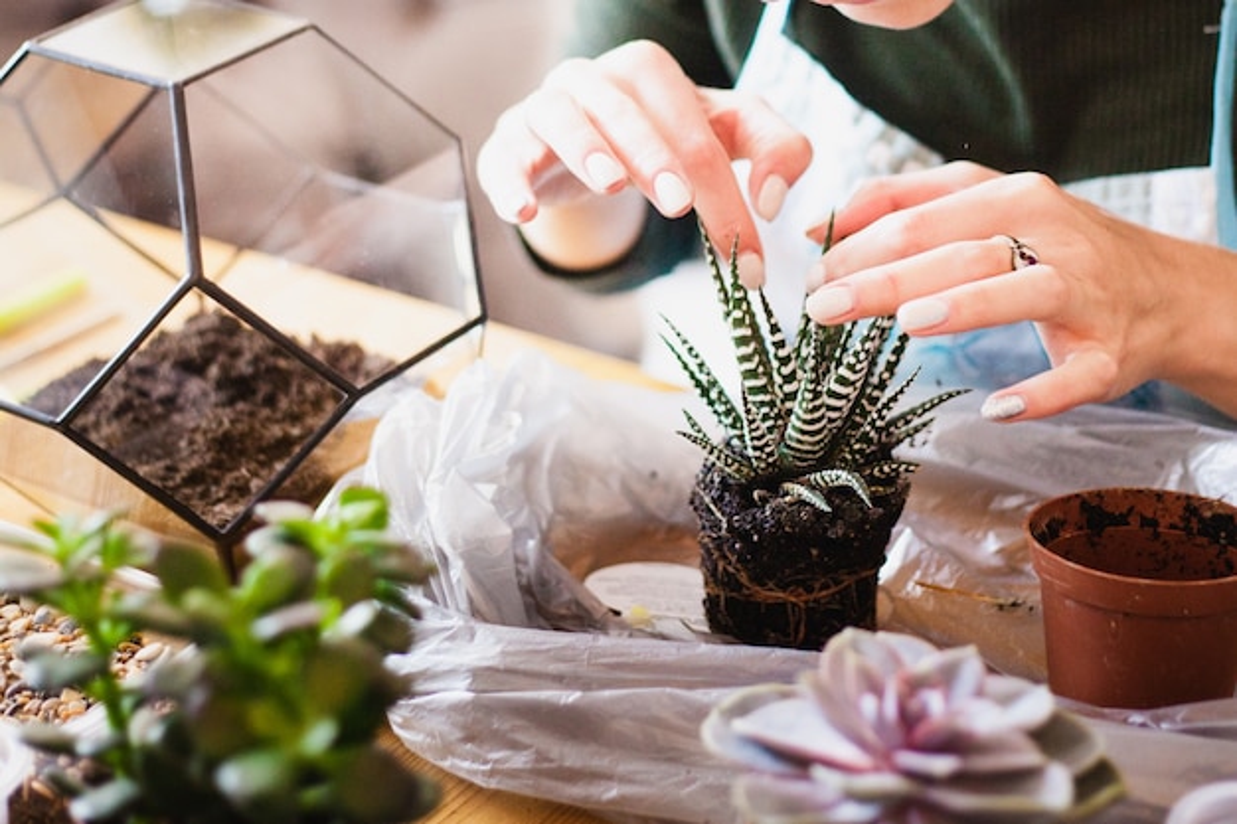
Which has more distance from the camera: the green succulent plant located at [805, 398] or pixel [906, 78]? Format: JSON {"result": "pixel [906, 78]"}
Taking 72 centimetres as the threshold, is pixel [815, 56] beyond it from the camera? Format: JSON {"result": true}
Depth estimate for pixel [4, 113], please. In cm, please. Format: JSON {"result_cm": 80.1}
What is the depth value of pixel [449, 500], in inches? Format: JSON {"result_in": 26.4}
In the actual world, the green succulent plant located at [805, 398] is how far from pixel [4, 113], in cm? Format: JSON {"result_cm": 34.9}
